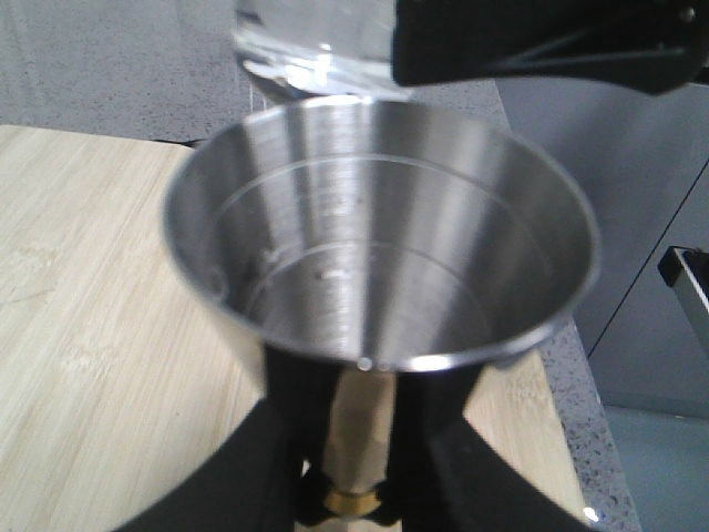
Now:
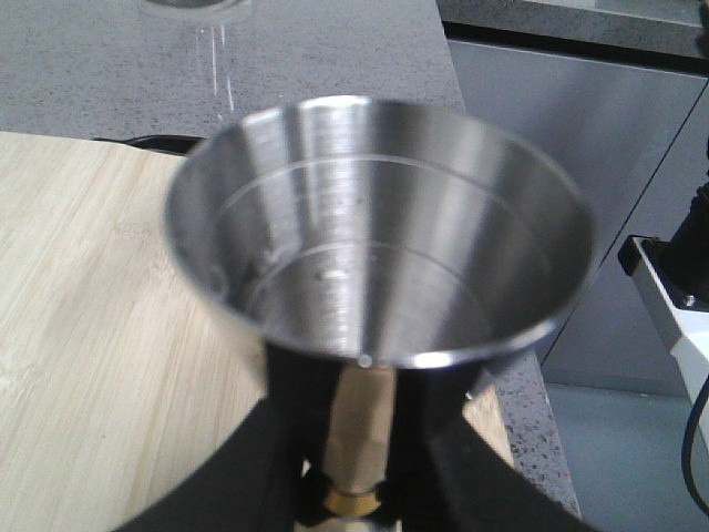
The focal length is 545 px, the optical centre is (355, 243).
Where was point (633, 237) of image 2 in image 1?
[674, 248]
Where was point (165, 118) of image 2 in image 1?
[218, 122]
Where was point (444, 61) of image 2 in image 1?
hidden
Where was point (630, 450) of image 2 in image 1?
[662, 473]
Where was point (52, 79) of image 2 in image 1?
[111, 85]
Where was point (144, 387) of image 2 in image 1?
[213, 369]
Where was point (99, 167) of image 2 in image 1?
[161, 166]
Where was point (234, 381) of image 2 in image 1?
hidden
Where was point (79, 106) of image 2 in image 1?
[137, 111]
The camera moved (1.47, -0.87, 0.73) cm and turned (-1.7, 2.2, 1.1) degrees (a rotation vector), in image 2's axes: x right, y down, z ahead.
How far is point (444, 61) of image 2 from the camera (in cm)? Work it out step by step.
Same point in image 1: hidden, so can't triangulate
Depth ≈ 49.9 cm
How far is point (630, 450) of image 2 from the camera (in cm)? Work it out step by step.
Same point in image 1: (662, 473)
Lens distortion: small
Corrected for the turn = (662, 473) rotated by (1.7, -2.2, -1.1) degrees = (636, 444)
Parallax in x = 636 - 630 = 6 px, too small to triangulate
Depth ≈ 117.8 cm
